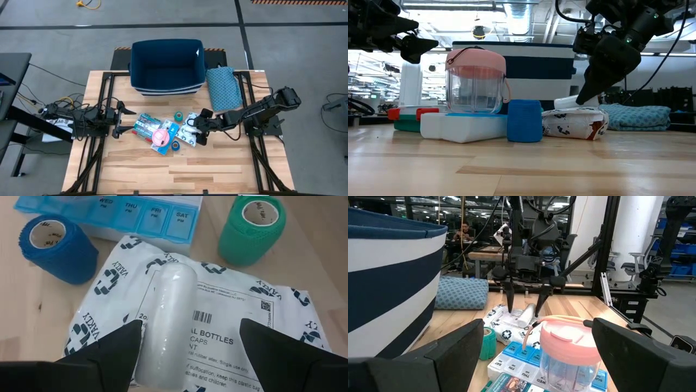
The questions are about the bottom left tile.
Could you tell me how far to the left or right the blue roll seen at column 54, row 248 is from the fingers? I need it in m.

0.105 m to the left

How much more must the gripper move forward for its fingers to be level with the blue roll seen at column 54, row 248? I need it in m.

0.046 m

Which would be closer to the fingertips, the white printed pouch seen at column 218, row 331 or the teal roll seen at column 252, row 229?

the white printed pouch

